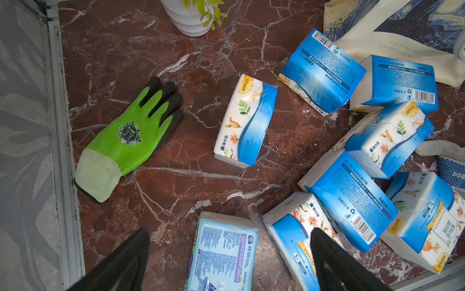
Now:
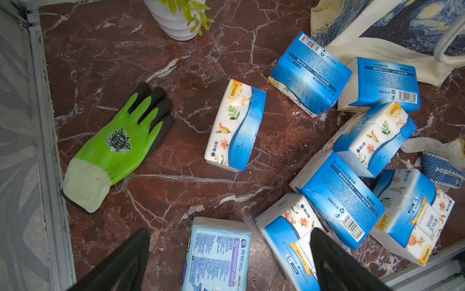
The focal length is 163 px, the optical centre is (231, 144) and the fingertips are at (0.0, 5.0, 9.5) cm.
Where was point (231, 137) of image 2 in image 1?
[241, 131]
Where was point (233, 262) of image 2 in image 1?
[239, 257]
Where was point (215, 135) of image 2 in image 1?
[225, 129]
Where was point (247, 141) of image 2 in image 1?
[257, 136]
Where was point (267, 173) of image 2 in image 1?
[275, 171]
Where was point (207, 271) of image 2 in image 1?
[213, 265]
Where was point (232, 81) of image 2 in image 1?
[243, 76]
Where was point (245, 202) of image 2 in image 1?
[252, 199]
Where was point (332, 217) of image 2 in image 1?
[343, 218]
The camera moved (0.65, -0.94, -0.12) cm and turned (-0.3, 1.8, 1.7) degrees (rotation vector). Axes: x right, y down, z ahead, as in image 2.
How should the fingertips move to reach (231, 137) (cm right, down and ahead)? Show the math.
Same point in image 1: (241, 131)
Lens distortion: small
With the camera's turn undone = (241, 131) rotated by (0.3, -1.8, -1.7) degrees = (235, 130)
Disparity in y = 130 - 137 = -7 px, too small to triangulate
Estimated depth ≈ 25.5 cm
Right of the camera = (x - centre x) · depth / focal length = (231 - 231) · 25.5 / 163 = 0.0 cm
Down from the camera = (y - centre y) · depth / focal length = (137 - 144) · 25.5 / 163 = -1.1 cm
From the fingertips = (right, down, depth) - fingertips = (0.0, -1.1, 25.5) - (0.0, 5.0, 9.5) = (0.0, -6.1, 16.0) cm
If I closed now, would that point be between the fingertips? no
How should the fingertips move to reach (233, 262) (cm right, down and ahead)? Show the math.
Same point in image 1: (239, 257)
Lens distortion: small
With the camera's turn undone = (239, 257) rotated by (0.3, -1.8, -1.7) degrees = (237, 255)
Disparity in y = 255 - 262 = -7 px, too small to triangulate
Estimated depth ≈ 25.5 cm
Right of the camera ≈ 0.3 cm
Down from the camera ≈ 17.2 cm
From the fingertips = (right, down, depth) - fingertips = (0.3, 17.2, 25.5) - (0.0, 5.0, 9.5) = (0.3, 12.2, 16.0) cm
If I closed now, would that point be between the fingertips? no
